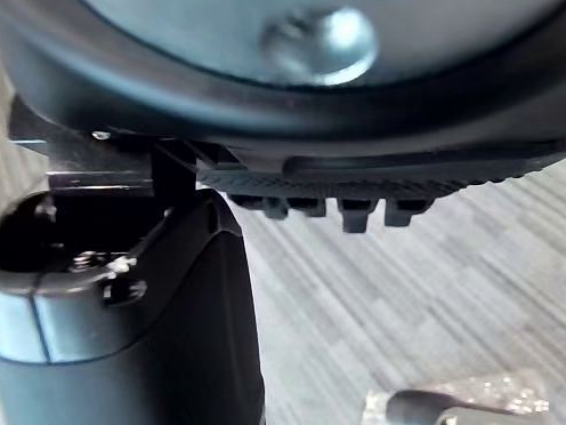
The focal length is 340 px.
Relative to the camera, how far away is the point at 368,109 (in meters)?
0.055

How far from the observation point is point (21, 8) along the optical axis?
0.163ft

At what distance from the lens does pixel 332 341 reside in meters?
0.655

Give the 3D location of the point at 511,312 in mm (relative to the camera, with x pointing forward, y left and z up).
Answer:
(555, -387, -169)

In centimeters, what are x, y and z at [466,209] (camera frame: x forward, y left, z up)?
(62.9, -34.2, 0.5)

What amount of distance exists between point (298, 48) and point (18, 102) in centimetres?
5.3

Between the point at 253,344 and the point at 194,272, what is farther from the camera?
the point at 253,344

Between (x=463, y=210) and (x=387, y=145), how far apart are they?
654mm

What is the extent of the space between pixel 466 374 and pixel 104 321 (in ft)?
2.129

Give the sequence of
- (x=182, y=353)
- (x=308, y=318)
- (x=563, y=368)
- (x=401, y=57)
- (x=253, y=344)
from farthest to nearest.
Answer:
1. (x=308, y=318)
2. (x=563, y=368)
3. (x=253, y=344)
4. (x=182, y=353)
5. (x=401, y=57)

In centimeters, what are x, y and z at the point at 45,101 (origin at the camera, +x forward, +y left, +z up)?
(5.9, 3.8, 1.8)

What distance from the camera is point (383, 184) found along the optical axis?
0.079 metres

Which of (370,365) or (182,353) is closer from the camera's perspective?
(182,353)

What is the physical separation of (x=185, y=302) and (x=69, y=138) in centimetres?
4.0

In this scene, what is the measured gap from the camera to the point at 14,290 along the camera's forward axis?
6.3 cm

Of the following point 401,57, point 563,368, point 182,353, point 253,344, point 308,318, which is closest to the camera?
point 401,57

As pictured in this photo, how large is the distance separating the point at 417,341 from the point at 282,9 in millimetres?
654

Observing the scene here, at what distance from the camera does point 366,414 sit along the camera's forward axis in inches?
23.43

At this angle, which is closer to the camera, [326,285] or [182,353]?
[182,353]

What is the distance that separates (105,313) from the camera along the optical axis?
65 mm

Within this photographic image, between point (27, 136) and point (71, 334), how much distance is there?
0.039 m

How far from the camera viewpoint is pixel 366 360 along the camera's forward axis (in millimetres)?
621

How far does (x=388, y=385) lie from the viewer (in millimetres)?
595
